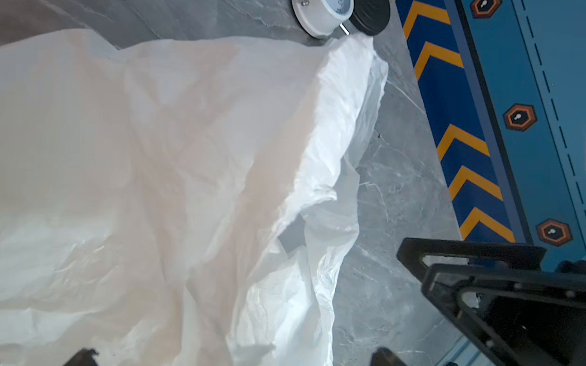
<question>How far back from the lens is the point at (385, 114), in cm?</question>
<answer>57.5 centimetres</answer>
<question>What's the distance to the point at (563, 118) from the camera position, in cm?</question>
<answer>60.0 centimetres</answer>
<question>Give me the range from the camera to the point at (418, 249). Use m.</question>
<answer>0.227 metres</answer>
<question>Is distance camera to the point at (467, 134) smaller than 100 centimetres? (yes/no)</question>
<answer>Yes</answer>
